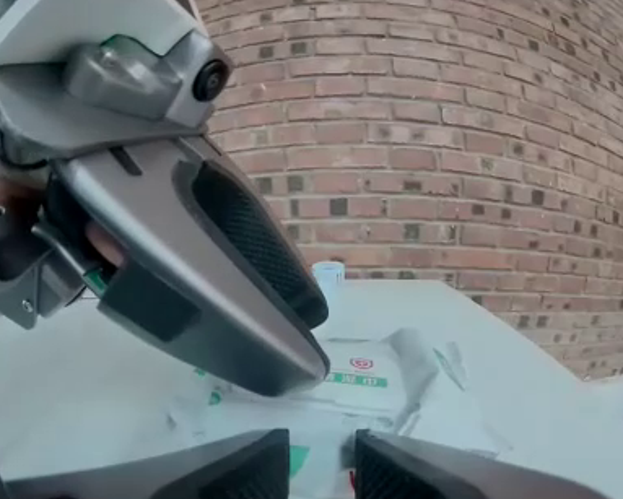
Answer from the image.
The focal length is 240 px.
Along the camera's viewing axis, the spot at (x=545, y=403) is 116 mm out.
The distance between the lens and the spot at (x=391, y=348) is 166 mm.
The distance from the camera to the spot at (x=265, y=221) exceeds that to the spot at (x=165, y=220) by 64 mm.
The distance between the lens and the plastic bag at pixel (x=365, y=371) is 129 mm.
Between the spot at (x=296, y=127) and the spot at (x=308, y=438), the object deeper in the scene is the spot at (x=296, y=127).
